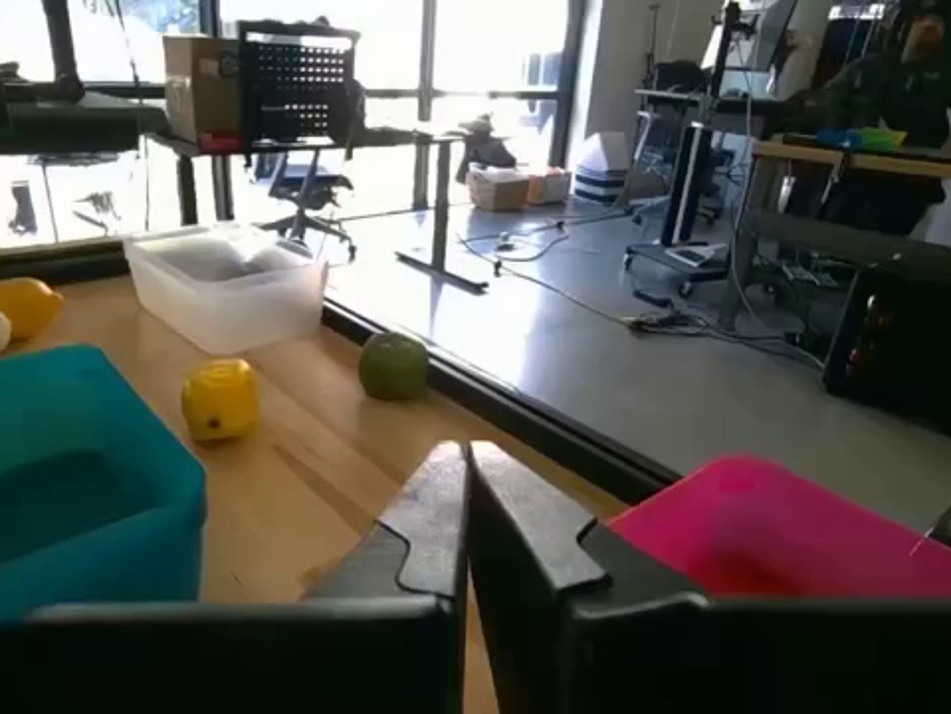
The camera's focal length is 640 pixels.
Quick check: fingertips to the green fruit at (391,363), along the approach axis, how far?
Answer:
Approx. 33.6 centimeters.
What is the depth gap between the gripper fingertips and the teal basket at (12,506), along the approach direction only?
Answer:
19.5 centimeters from the fingertips.
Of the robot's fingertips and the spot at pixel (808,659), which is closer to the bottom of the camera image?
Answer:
The spot at pixel (808,659) is closer to the bottom edge than the robot's fingertips.
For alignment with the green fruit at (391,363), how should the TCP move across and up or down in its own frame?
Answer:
To center the green fruit at (391,363) on the tool axis, the gripper moves 2.8 centimeters to the left and 11.1 centimeters down.
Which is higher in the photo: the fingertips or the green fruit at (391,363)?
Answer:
The green fruit at (391,363) is higher in the photo.
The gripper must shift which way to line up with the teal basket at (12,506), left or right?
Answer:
Looks like left.
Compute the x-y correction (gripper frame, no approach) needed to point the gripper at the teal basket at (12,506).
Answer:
You'd move 22.7 centimeters to the left and 13.9 centimeters down.
